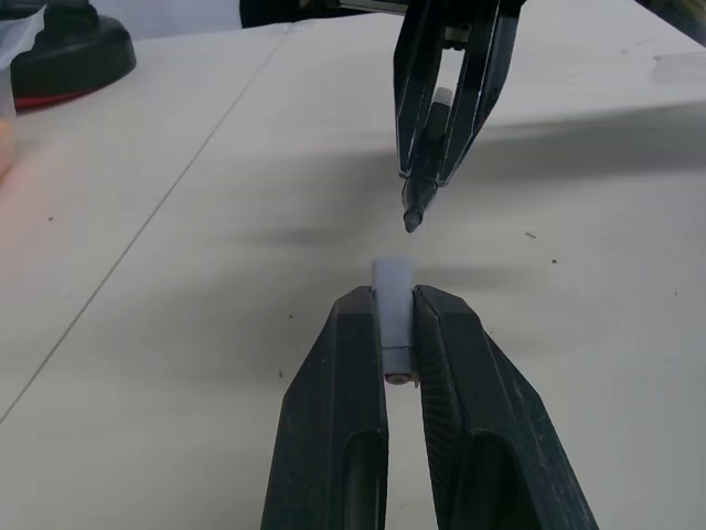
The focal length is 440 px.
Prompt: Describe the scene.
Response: Two dark grippers face each other above a whitish surface marked with a thin dark line and a few specks. The lower one grips a small pale piece, while the upper one holds a slim dark object with a pointed tip. A rounded black object with a red edge sits in the upper left.

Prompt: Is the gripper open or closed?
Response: The gripper at the bottom is mostly closed, with its fingers pressed around something.

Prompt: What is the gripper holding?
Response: The gripper at the bottom is holding a small, pale grey, tube-like object.

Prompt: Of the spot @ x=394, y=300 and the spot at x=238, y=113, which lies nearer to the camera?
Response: spot @ x=394, y=300

